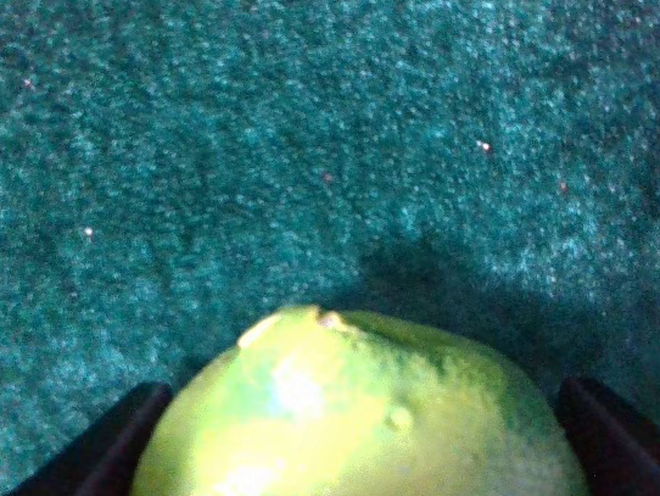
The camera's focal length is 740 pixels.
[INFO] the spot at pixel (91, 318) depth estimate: 12.5 cm
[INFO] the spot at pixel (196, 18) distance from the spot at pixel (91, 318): 5.2 cm
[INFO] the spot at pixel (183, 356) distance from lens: 12.6 cm
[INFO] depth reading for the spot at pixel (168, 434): 9.2 cm
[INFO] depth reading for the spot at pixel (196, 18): 10.9 cm
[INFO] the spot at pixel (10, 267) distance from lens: 12.3 cm
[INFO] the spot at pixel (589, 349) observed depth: 12.3 cm
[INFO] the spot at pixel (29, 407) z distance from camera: 13.1 cm
